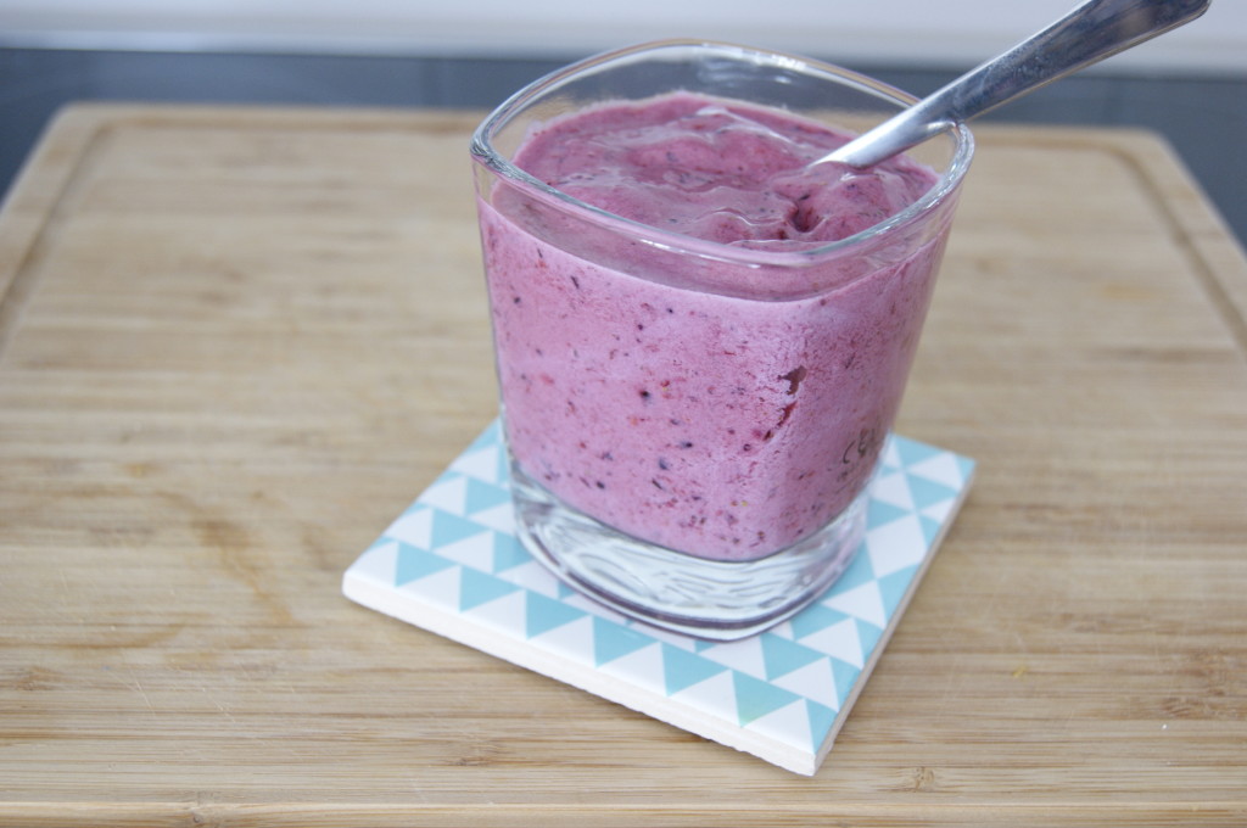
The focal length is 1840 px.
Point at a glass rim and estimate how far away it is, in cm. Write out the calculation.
Location: (691, 241)
Endpoints: (474, 133), (965, 173)
Size in pixels = sqrt((965 - 474)**2 + (173 - 133)**2) = 493 px
True size ~ 8.5 cm
Depth = focal length * true size / size in pixels = 1840 * 8.5 / 493 = 31.7 cm
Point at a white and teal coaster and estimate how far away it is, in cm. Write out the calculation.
Location: (642, 661)
Endpoints: (344, 586), (896, 621)
Size in pixels = sqrt((896 - 344)**2 + (621 - 586)**2) = 553 px
True size ~ 10.7 cm
Depth = focal length * true size / size in pixels = 1840 * 10.7 / 553 = 35.6 cm
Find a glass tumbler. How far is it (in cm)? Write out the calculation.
Location: (695, 356)
Endpoints: (695, 635), (702, 42)
Size in pixels = sqrt((702 - 695)**2 + (635 - 42)**2) = 593 px
True size ~ 10.6 cm
Depth = focal length * true size / size in pixels = 1840 * 10.6 / 593 = 32.9 cm
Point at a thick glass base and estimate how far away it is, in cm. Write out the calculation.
Location: (681, 572)
Endpoints: (519, 537), (826, 587)
Size in pixels = sqrt((826 - 519)**2 + (587 - 537)**2) = 311 px
True size ~ 5.9 cm
Depth = focal length * true size / size in pixels = 1840 * 5.9 / 311 = 34.9 cm
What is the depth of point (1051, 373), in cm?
44.0
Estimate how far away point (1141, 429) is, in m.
0.421
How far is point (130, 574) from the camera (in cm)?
36.8
